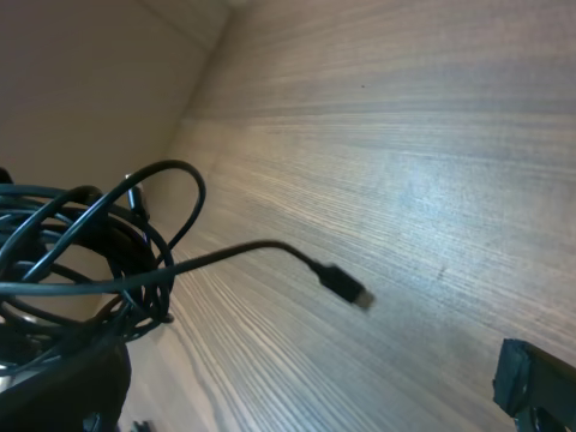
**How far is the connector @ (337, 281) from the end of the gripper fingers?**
about 11.6 inches

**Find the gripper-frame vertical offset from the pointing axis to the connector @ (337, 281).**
down 5.9 inches

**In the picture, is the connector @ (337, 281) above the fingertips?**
yes

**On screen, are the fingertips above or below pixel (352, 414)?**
above

